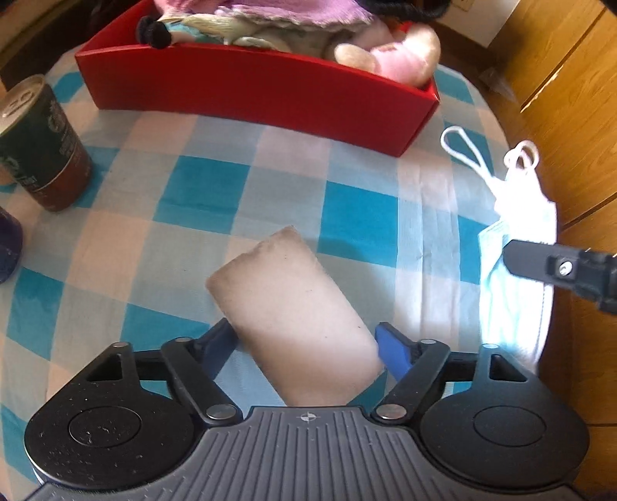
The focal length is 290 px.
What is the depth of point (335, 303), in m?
0.143
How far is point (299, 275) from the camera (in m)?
0.145
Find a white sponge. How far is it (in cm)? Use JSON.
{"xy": [292, 308], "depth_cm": 14.0}
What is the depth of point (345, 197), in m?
0.197
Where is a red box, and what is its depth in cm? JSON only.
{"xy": [254, 80], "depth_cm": 16.5}
